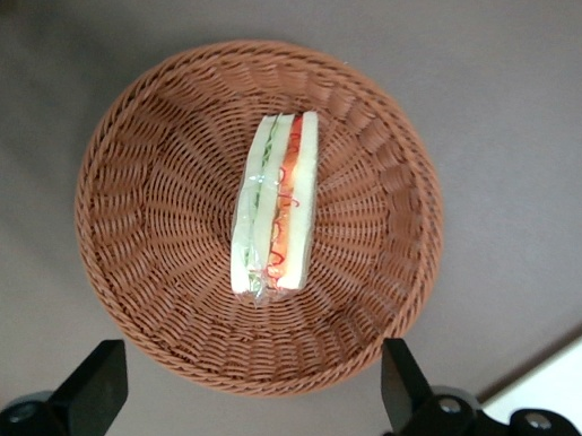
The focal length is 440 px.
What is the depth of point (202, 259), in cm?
39.4
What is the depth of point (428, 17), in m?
0.357
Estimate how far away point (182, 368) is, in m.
0.381
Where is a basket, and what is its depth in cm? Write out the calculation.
Position in the image: (149, 197)
Edge pixels: (75, 218), (441, 218)
Span in pixels = 441 - 75 = 366 px
True span ≈ 29.1 cm
Depth = focal length * true span / span in pixels = 440 * 29.1 / 366 = 35.0 cm
